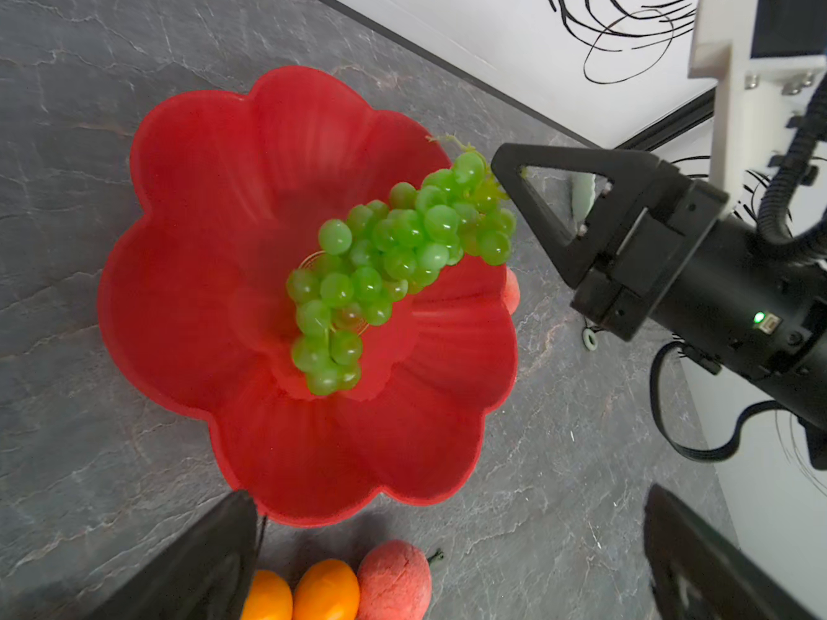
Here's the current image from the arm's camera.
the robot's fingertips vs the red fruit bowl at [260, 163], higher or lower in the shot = lower
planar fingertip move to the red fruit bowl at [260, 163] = left 12 cm, up 3 cm
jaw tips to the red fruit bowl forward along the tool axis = 19 cm
